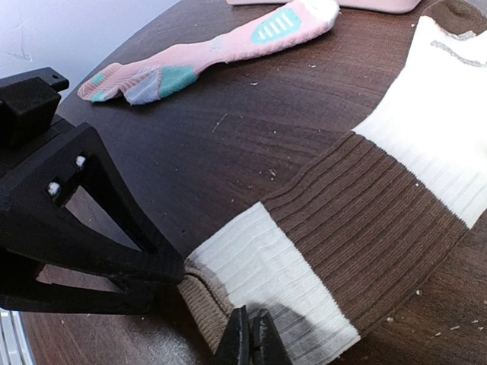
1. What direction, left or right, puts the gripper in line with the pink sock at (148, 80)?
Left.
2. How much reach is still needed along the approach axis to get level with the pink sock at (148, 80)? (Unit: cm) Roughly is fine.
20 centimetres.
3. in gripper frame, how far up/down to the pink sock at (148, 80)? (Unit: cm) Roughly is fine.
Up 9 centimetres.
